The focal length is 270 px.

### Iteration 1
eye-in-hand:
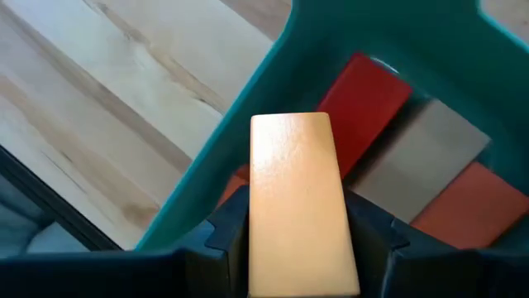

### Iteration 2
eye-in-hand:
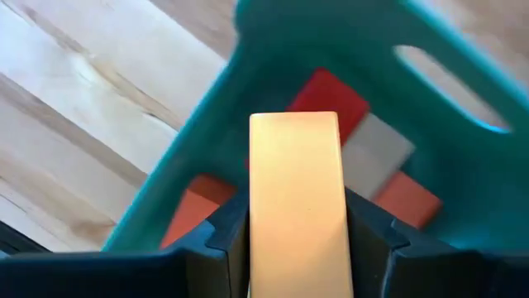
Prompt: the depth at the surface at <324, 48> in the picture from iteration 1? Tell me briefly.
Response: I'd estimate 13.8 centimeters.

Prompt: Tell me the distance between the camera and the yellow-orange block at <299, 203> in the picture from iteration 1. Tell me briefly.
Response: It's about 8.0 centimeters away.

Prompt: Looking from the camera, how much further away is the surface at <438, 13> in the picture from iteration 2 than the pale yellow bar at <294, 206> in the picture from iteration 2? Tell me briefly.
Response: The gap is 6.5 centimeters.

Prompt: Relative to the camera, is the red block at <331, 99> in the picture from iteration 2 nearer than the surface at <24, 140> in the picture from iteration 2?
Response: Yep

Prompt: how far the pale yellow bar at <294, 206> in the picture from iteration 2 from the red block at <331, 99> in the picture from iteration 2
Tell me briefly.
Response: About 7.1 centimeters apart.

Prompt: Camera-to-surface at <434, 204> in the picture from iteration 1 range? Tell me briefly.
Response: 12.4 centimeters or so.

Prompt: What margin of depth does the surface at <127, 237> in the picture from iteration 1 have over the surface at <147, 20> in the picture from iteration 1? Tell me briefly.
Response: Looks like 3.6 centimeters.

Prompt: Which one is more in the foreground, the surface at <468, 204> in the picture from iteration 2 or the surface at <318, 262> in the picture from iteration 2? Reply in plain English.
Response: Looks like the surface at <318, 262> in the picture from iteration 2.

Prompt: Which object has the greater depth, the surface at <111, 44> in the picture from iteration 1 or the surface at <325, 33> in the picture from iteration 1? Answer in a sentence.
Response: The farther one is the surface at <111, 44> in the picture from iteration 1.

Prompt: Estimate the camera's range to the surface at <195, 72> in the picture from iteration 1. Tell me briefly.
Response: About 16.5 centimeters from the camera.

